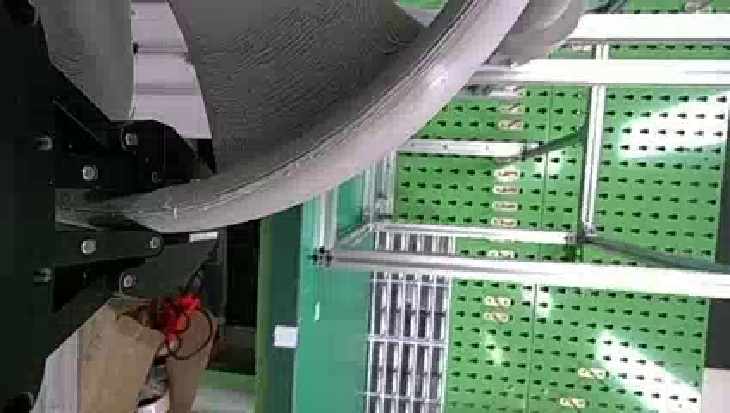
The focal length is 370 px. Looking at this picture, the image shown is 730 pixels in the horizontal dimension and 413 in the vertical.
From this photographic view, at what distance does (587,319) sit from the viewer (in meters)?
1.142

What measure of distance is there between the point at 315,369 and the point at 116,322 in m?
0.518

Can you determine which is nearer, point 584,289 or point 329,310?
point 329,310

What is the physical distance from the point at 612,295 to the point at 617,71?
1029 millimetres

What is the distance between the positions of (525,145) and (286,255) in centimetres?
98.1

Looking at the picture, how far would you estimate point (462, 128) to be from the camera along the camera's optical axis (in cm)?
116.2

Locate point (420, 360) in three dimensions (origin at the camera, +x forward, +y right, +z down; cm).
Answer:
(104.6, 15.2, 42.5)

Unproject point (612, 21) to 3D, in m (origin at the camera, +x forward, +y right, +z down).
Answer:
(0.303, 0.202, -0.156)

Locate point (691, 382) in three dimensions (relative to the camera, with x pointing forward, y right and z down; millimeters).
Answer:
(1116, 984, 525)

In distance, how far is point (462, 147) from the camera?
1134mm

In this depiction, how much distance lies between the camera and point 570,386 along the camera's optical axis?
45.56 inches

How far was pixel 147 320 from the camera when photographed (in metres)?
0.733

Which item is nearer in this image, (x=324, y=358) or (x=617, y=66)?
(x=617, y=66)

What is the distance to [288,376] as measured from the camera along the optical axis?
34.0cm

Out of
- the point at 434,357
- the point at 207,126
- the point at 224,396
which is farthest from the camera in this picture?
the point at 224,396

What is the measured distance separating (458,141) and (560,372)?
79.1 cm

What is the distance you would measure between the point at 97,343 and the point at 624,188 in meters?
1.400

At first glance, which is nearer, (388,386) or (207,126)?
(207,126)

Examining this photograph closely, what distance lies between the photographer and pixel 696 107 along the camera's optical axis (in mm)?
1083

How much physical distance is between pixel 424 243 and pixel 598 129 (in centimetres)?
49.9

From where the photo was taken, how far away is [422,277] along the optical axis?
3.416 feet

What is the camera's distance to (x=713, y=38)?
299mm

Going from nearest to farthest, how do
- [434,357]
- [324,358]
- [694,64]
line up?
[694,64], [324,358], [434,357]
